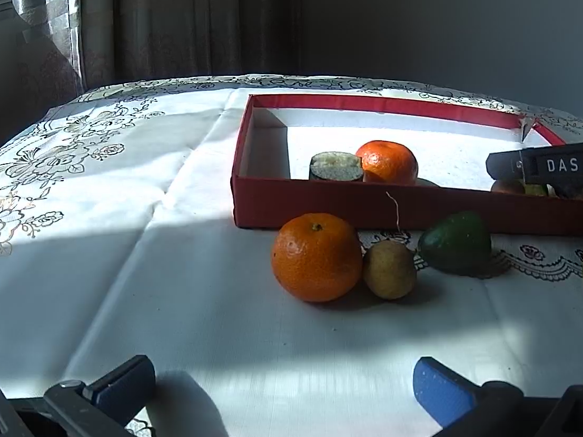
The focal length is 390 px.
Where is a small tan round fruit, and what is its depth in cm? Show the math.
Pixel: (389, 269)
Edges: (389, 239), (389, 300)
Span in the image = 300 - 239 = 61 px
Actual span ≈ 2.9 cm
Distance from the camera = focal length · actual span / span in the image = 390 · 2.9 / 61 = 18.5 cm
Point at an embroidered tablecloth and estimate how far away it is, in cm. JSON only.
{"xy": [31, 259], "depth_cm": 21.2}
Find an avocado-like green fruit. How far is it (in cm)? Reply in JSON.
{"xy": [456, 244], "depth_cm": 19.7}
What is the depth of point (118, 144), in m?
0.357
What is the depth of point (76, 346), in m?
0.163
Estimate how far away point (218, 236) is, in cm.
23.3
